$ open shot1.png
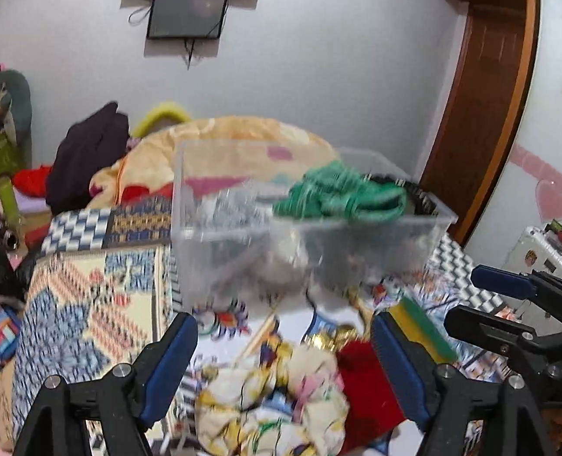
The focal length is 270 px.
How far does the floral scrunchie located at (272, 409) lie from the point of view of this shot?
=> The photo places the floral scrunchie located at (272, 409) at a depth of 137 mm.
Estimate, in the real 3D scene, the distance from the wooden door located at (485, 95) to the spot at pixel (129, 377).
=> From the wooden door located at (485, 95) to the spot at pixel (129, 377) it is 2410 mm.
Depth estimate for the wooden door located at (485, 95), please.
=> The wooden door located at (485, 95) has a depth from the camera of 1447 mm.
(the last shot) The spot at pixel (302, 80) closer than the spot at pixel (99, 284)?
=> No.
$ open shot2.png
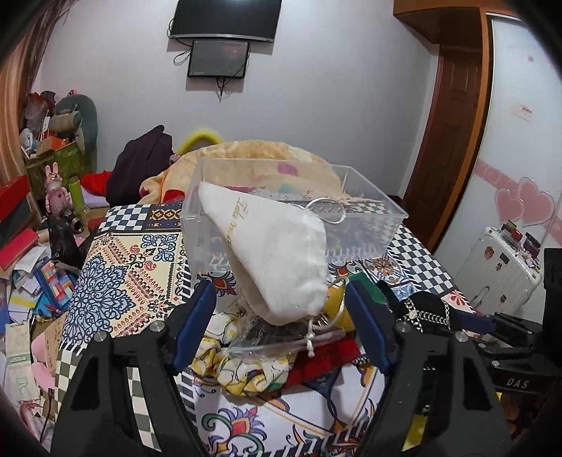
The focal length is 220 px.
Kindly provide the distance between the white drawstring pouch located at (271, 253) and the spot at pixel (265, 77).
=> From the white drawstring pouch located at (271, 253) to the spot at pixel (265, 77) it is 1610 mm.
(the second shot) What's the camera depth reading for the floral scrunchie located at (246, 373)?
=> In camera coordinates, the floral scrunchie located at (246, 373) has a depth of 118 mm.
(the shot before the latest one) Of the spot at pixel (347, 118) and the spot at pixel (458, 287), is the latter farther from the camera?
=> No.
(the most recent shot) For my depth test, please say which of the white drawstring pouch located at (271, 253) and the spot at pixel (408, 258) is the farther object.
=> Seen from the camera, of the white drawstring pouch located at (271, 253) and the spot at pixel (408, 258) the further one is the spot at pixel (408, 258).
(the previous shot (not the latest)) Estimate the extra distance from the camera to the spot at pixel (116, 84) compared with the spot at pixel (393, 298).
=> The additional distance from the camera to the spot at pixel (116, 84), beyond the spot at pixel (393, 298), is 898 mm.
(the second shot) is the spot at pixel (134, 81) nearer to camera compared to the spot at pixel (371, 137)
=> Yes.
